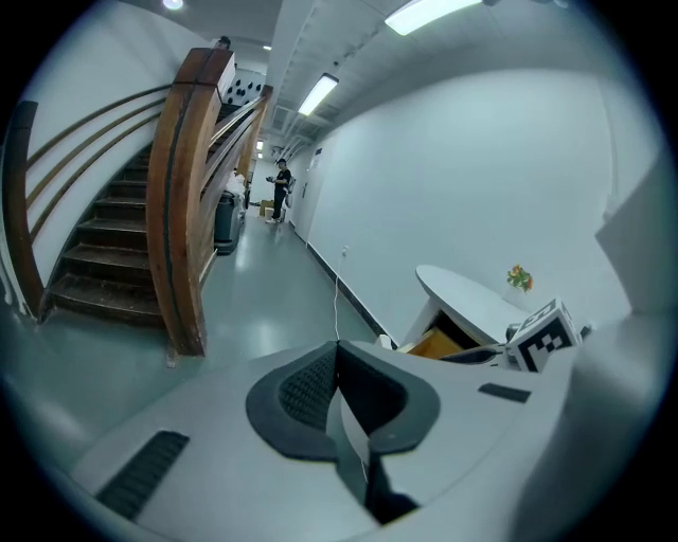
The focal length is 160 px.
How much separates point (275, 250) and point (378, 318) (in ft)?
5.701

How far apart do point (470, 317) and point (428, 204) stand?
917 mm

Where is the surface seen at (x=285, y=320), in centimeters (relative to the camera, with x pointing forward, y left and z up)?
(111.2, 37.0, -39.7)

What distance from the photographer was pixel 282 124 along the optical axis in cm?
288.3

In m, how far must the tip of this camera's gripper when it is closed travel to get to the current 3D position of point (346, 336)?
1.132

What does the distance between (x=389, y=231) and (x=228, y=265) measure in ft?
5.284

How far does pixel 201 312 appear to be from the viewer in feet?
2.159

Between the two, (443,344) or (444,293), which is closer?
(444,293)

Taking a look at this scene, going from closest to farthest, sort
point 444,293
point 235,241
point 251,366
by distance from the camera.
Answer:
point 251,366 < point 444,293 < point 235,241

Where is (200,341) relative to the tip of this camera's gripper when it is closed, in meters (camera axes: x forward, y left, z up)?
(0.492, 0.670, -0.316)

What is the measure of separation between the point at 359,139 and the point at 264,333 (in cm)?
226.1

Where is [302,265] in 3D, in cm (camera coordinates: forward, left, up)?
(207.5, 43.9, 1.6)

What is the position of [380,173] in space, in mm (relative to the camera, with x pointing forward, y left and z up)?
(1329, -417, 868)

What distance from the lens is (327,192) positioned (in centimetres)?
226.2

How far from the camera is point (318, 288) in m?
1.666

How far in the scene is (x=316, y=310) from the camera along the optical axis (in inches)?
51.76

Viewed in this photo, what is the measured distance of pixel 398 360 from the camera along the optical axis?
0.078 m

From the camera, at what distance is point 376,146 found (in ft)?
4.547

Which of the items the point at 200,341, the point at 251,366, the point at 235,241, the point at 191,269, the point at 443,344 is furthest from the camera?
the point at 235,241

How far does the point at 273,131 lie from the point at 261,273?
12.344ft

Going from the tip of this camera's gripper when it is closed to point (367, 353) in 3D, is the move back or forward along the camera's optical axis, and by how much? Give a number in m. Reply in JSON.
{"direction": "back", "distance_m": 0.021}

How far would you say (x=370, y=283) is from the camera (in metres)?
1.372

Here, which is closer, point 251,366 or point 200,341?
point 251,366

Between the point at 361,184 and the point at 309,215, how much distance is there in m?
1.449

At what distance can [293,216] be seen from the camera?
3778 millimetres

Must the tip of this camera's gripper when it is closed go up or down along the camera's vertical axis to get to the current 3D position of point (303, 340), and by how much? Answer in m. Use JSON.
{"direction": "down", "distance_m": 0.438}

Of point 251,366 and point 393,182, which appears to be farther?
point 393,182
